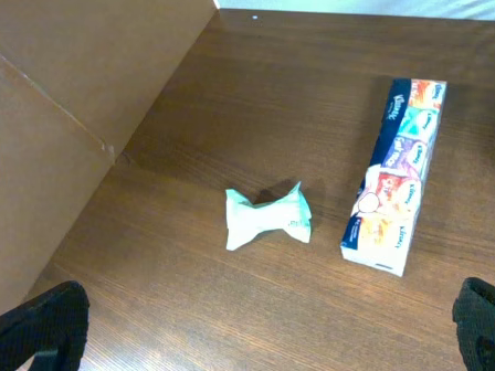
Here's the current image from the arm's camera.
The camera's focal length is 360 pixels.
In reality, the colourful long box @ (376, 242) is 2.7 inches wide.
